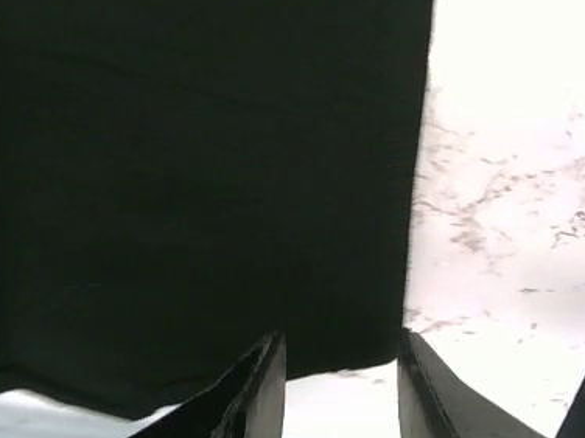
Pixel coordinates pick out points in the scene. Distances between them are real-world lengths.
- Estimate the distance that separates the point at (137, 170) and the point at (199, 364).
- 62 mm
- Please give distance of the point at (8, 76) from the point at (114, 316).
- Close to 68 mm.
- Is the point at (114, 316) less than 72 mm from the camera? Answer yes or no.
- No.
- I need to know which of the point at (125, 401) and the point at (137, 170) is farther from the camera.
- the point at (125, 401)
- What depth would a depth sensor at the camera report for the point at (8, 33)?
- Roughly 143 mm.
